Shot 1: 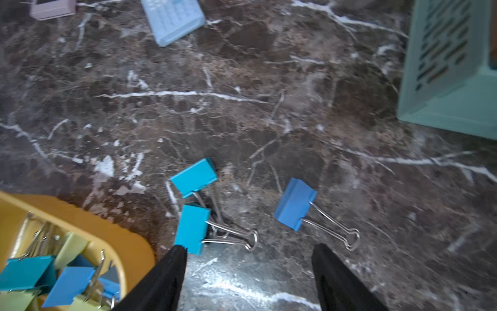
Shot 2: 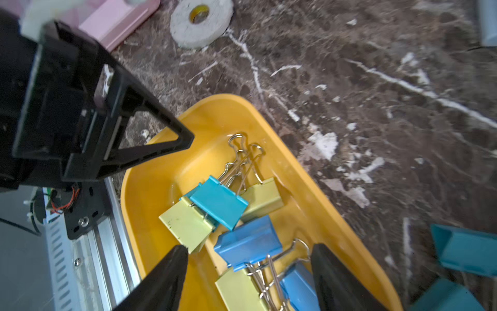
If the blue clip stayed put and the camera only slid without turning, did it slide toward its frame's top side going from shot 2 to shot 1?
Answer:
no
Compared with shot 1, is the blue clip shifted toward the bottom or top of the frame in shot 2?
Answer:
bottom
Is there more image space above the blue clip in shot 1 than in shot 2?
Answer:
no
